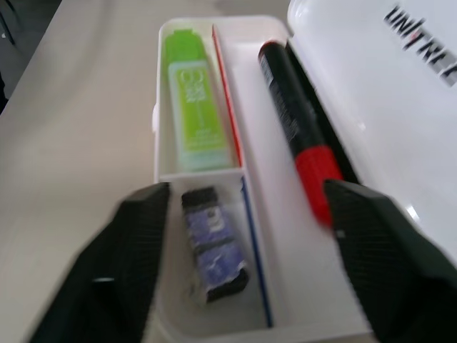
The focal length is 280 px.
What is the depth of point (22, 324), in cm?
10.6
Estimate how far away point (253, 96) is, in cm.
18.2
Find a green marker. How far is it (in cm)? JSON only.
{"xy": [203, 149], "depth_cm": 14.0}
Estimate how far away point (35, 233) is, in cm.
12.9
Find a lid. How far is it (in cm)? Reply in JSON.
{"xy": [378, 60], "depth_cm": 13.8}
